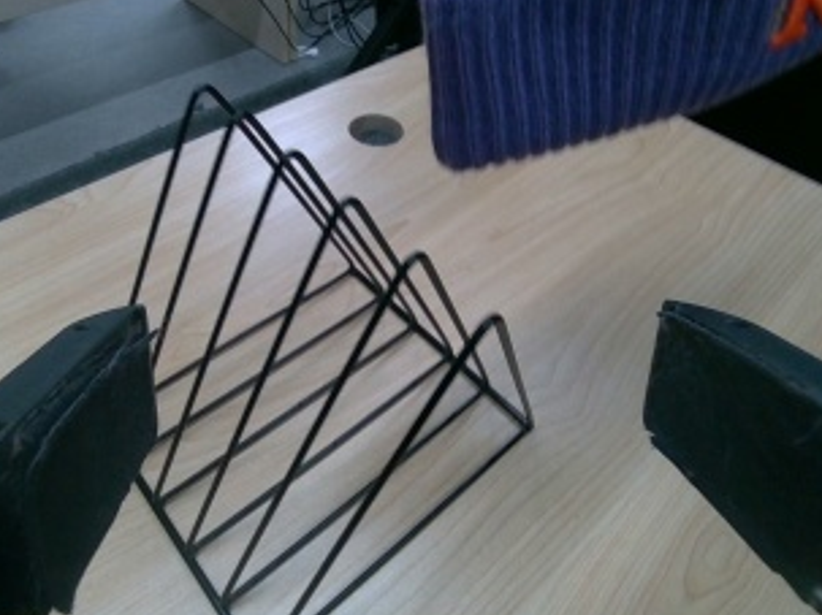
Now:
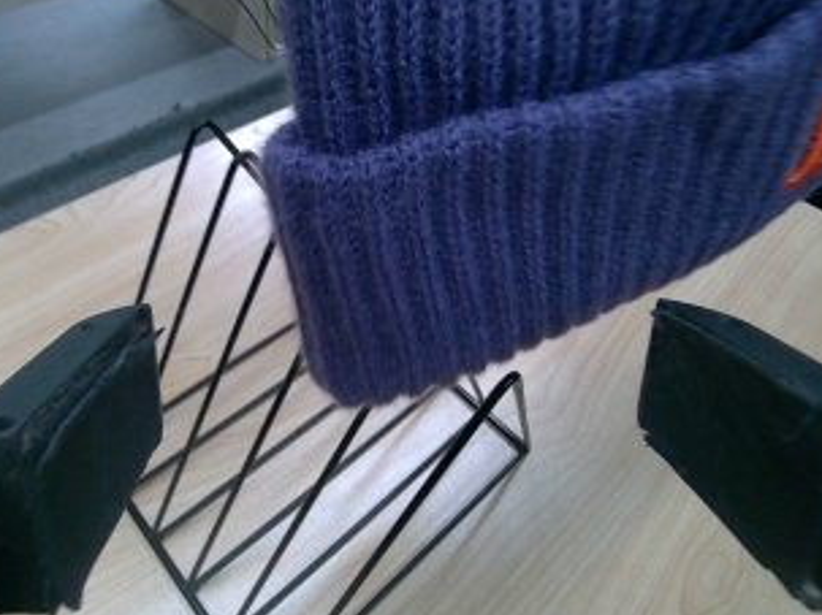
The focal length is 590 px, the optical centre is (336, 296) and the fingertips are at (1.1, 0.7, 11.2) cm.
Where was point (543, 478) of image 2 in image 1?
[546, 455]
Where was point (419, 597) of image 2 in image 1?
[417, 566]
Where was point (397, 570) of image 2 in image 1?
[396, 539]
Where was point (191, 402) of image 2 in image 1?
[183, 382]
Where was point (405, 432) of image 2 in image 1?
[407, 407]
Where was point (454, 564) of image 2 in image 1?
[453, 536]
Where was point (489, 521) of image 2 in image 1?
[490, 495]
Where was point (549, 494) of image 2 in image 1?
[551, 471]
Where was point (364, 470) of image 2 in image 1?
[365, 442]
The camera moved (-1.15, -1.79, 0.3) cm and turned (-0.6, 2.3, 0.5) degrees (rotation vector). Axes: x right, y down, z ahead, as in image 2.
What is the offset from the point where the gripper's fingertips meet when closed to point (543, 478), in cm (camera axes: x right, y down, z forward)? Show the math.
Same point in image 1: (546, 455)
Lens distortion: small
Without the rotation = (546, 455) rotated by (0.6, -2.3, -0.5) degrees = (520, 445)
Disparity in y = 445 - 478 = -33 px
Pixels from centre = 445 - 296 = 149 px
Depth = (focal length × move down - pixels from centre × move ahead) / disparity = (590 × (-1.79) - 149 × 0.3) / (-33) = (-1056.1 - 44.7) / (-33) = -1100.8 / (-33) = 33.4 cm
Right of the camera = (x - centre x) × depth / focal length = (543 - 336) × 33.4 / 590 = 11.7 cm
Down from the camera = (y - centre y) × depth / focal length = (478 - 296) × 33.4 / 590 = 10.3 cm
From the fingertips = (right, down, depth) - fingertips = (11.7, 10.3, 33.4) - (1.1, 0.7, 11.2) = (10.6, 9.6, 22.2) cm
Would closing now pinch that exact spot? no
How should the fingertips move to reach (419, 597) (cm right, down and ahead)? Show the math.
Same point in image 1: (417, 566)
Lens distortion: small
Without the rotation = (417, 566) rotated by (0.6, -2.3, -0.5) degrees = (395, 557)
Disparity in y = 557 - 597 = -40 px
Pixels from centre = 557 - 296 = 261 px
Depth = (focal length × move down - pixels from centre × move ahead) / disparity = (590 × (-1.79) - 261 × 0.3) / (-40) = (-1056.1 - 78.3) / (-40) = -1134.4 / (-40) = 28.4 cm
Right of the camera ≈ 4.0 cm
Down from the camera ≈ 14.6 cm
From the fingertips = (right, down, depth) - fingertips = (4.0, 14.6, 28.4) - (1.1, 0.7, 11.2) = (2.9, 13.9, 17.2) cm
Would closing now pinch that exact spot? no
